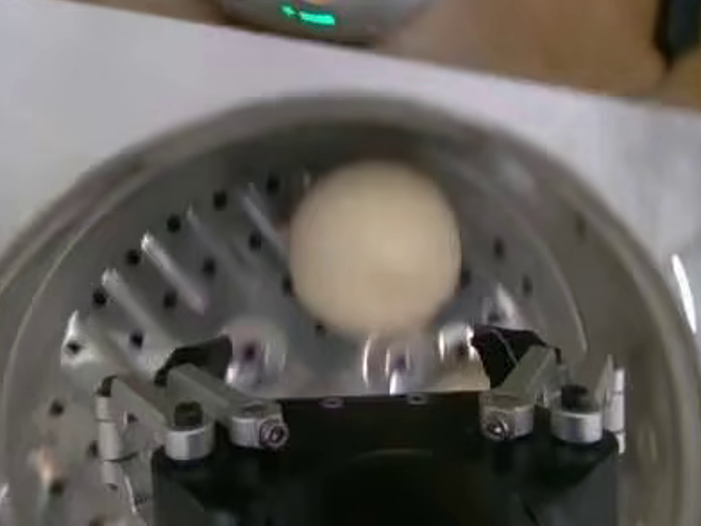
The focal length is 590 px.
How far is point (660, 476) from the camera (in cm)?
25.0
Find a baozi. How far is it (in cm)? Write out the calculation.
Position in the image: (372, 246)
Edges: (374, 161), (374, 339)
Span in pixels = 339 - 161 = 178 px
Actual span ~ 7.5 cm
Distance = focal length * actual span / span in pixels = 590 * 7.5 / 178 = 24.9 cm
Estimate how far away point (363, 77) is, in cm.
41.3
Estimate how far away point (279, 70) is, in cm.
40.6
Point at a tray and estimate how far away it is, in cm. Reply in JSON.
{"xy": [140, 315], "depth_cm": 26.3}
